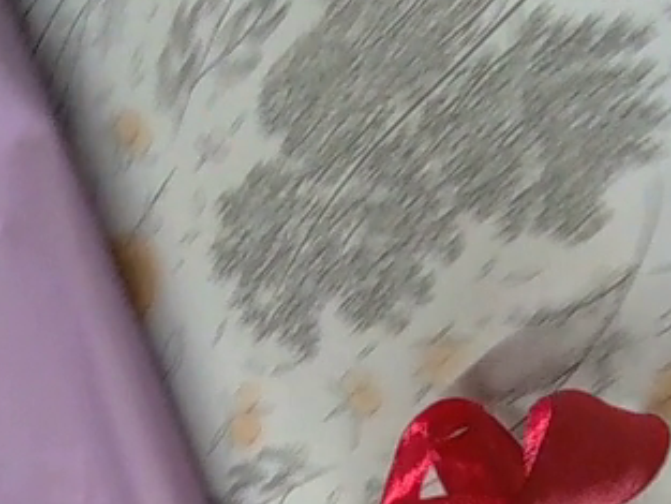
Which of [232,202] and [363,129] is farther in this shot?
[232,202]

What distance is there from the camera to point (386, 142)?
0.784 feet

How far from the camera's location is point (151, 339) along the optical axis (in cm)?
29.3

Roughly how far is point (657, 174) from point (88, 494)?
20.7cm

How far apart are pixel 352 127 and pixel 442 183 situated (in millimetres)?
32

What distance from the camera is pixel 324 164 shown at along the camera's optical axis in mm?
250

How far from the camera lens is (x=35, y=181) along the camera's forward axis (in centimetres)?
27.6

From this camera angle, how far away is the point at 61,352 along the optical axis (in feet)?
0.92

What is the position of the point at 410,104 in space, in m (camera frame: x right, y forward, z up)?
(0.021, 0.234, 0.040)

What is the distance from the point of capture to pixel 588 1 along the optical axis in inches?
8.18

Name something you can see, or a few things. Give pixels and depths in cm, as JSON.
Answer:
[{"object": "table", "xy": [524, 67], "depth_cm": 21.7}]

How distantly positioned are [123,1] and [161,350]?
0.378 feet

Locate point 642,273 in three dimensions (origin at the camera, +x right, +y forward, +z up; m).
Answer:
(0.077, 0.207, -0.005)

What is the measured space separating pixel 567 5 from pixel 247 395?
0.497ft

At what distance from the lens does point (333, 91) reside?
0.24 meters

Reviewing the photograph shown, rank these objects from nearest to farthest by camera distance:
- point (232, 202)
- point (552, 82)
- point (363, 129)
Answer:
point (552, 82)
point (363, 129)
point (232, 202)

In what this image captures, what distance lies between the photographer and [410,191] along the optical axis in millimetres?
237

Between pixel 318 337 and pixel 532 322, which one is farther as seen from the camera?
pixel 318 337
